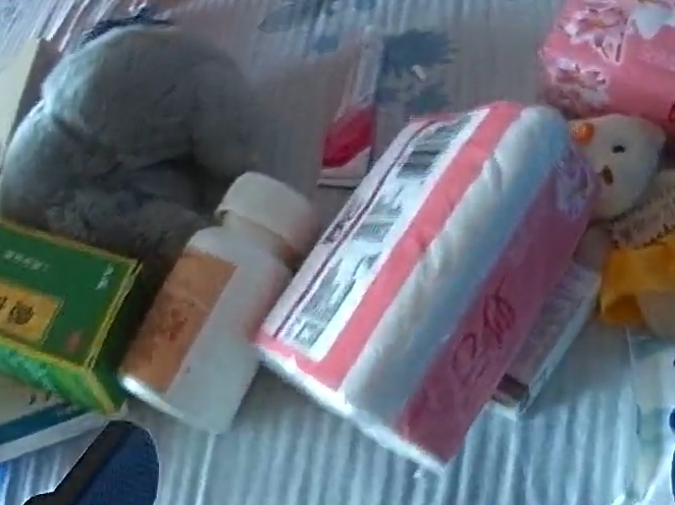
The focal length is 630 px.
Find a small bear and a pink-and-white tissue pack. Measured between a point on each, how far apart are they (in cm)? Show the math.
Small bear: pixel (673, 231), depth: about 23.3 cm
Pink-and-white tissue pack: pixel (438, 272), depth: about 18.4 cm
Difference in the image plane: about 9.4 cm
Depth difference = 23.3 - 18.4 = 4.9 cm
Straight-line distance = sqrt(difference in the image plane^2 + depth difference^2) = sqrt(9.4^2 + 4.9^2) = 10.6 cm
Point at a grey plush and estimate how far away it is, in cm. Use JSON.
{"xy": [121, 139], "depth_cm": 24.2}
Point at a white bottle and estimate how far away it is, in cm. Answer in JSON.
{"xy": [215, 302], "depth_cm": 22.5}
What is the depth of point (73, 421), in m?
0.230
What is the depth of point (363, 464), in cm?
23.2
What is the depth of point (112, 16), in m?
0.383
